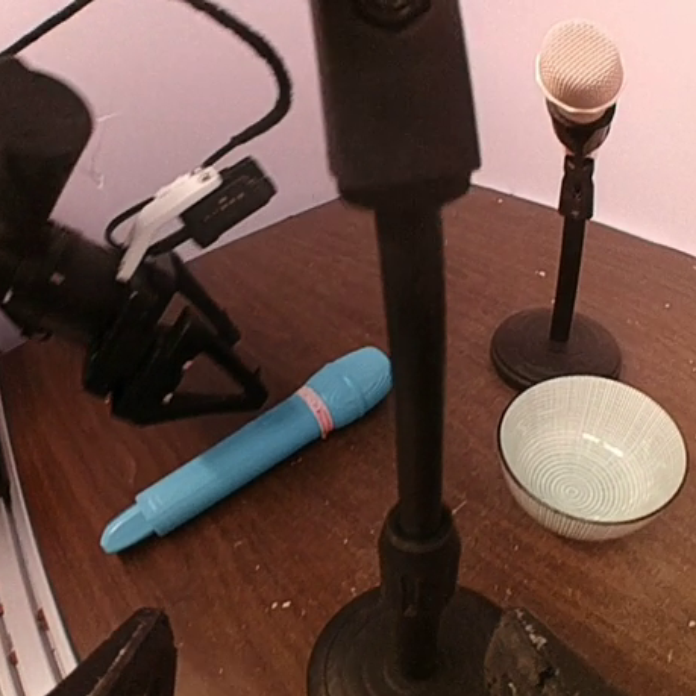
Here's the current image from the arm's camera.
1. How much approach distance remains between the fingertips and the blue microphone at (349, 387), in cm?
about 25.4 cm
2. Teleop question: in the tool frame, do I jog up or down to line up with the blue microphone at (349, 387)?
down
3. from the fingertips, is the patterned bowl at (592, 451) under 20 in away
yep
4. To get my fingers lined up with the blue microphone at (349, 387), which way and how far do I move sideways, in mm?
right: 17 mm
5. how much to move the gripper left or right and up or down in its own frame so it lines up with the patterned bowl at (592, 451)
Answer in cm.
right: 16.7 cm, down: 8.0 cm
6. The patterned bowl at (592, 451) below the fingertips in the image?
nope
